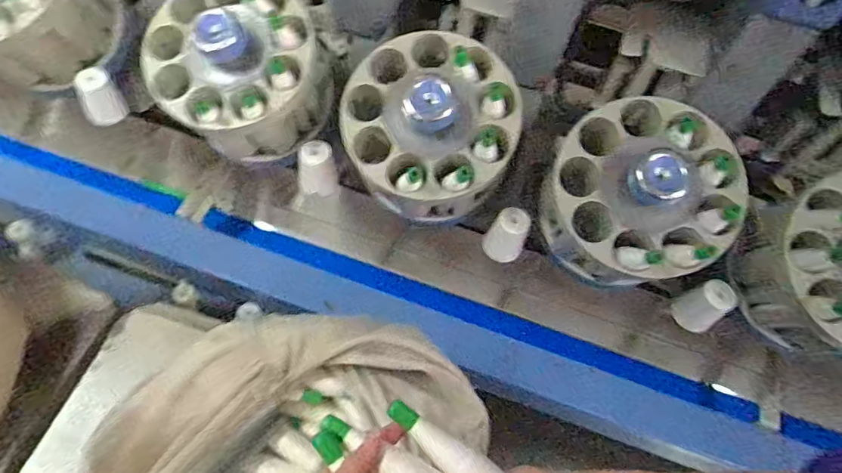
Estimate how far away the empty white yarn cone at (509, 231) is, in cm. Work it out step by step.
Endpoints: (524, 210), (491, 259)
Actual size: about 9.3 cm
Size in the image = sqrt((524 - 491)^2 + (259 - 210)^2) = 59 px
Focal length: about 530 px
Depth = focal length * actual size / size in the image = 530 * 9.3 / 59 = 83.5 cm
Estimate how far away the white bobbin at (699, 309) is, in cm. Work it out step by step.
Endpoints: (676, 323), (733, 289)
Actual size: about 10.1 cm
Size in the image = sqrt((733 - 676)^2 + (323 - 289)^2) = 66 px
Depth = focal length * actual size / size in the image = 530 * 10.1 / 66 = 81.1 cm
